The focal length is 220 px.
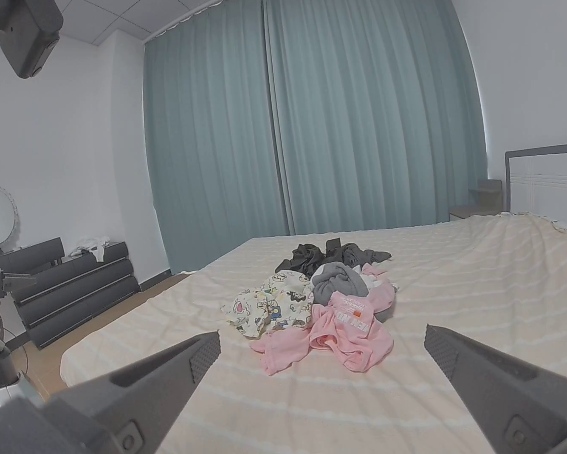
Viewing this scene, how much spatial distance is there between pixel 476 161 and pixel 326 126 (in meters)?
1.285

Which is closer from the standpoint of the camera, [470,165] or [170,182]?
[470,165]

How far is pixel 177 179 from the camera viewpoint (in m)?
2.194

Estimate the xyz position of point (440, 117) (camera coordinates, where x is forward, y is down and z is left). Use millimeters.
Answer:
(1340, -876, -1218)

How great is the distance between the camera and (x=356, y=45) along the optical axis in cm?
138.9

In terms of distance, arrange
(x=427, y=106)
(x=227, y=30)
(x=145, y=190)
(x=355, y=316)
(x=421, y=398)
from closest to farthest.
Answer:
(x=421, y=398) → (x=355, y=316) → (x=427, y=106) → (x=227, y=30) → (x=145, y=190)

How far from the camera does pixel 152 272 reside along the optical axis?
2.285 m

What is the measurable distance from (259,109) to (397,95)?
3.742 ft

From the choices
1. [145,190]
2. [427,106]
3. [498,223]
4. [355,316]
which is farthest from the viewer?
[145,190]

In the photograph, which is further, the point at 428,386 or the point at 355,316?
the point at 355,316

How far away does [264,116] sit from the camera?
1.760 meters

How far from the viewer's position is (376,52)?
1352 millimetres

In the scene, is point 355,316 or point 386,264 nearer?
point 355,316

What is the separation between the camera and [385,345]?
39.5 cm

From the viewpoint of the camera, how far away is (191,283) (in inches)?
39.72

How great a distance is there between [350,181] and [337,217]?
1.019 ft

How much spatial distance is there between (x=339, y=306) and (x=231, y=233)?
1.743 metres

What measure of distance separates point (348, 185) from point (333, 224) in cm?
33.7

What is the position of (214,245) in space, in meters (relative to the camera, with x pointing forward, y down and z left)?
(2.213, 0.186, 0.702)

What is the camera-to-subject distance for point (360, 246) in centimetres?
111.8

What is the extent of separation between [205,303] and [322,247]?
2.247ft

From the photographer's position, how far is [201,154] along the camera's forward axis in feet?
6.686

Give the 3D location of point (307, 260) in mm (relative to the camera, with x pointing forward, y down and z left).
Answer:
(774, 119, -83)
